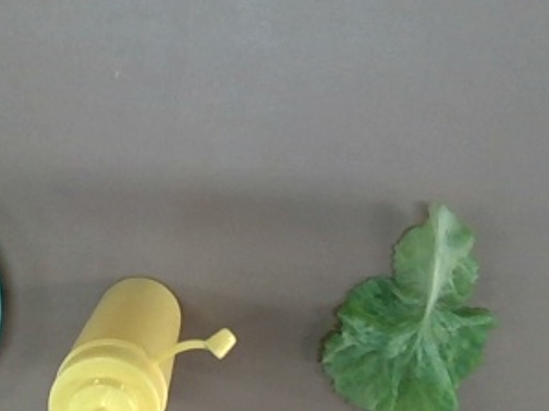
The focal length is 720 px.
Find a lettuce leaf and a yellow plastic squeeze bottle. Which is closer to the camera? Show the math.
Lettuce leaf: pixel (408, 338), depth: about 52.2 cm
Yellow plastic squeeze bottle: pixel (109, 395), depth: about 36.6 cm
Compare the depths: 36.6 < 52.2
Closer to the camera: yellow plastic squeeze bottle
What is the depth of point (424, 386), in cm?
52.8
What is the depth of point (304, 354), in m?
0.547
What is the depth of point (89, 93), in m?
0.516
